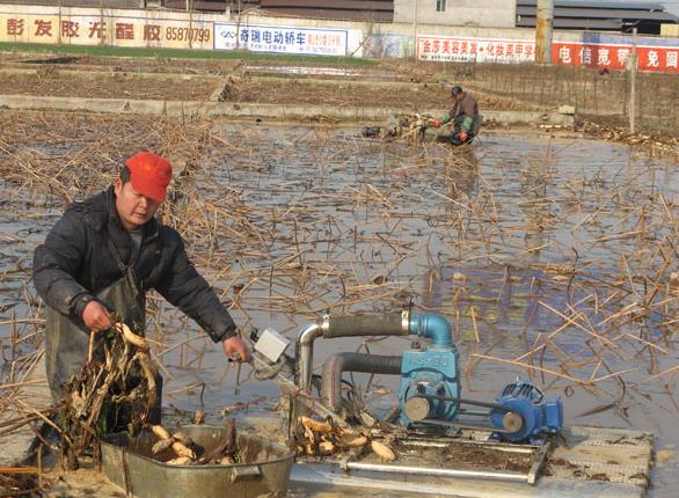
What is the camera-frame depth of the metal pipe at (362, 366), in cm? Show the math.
Opposite edges: (323, 403), (400, 357)
Real span parallel to the image plane ~ 40.8 cm
Span in the image = sqrt((400 - 323)**2 + (403 - 357)**2) = 90 px
Focal length ~ 1310 px
Distance = focal length * real span / span in the image = 1310 * 40.8 / 90 = 593.9 cm
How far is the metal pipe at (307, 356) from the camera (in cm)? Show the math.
Opposite edges: (317, 321), (303, 389)
Real span parallel to the image plane ~ 31.2 cm
Span in the image = sqrt((317 - 303)**2 + (389 - 321)**2) = 69 px
Distance = focal length * real span / span in the image = 1310 * 31.2 / 69 = 592.3 cm
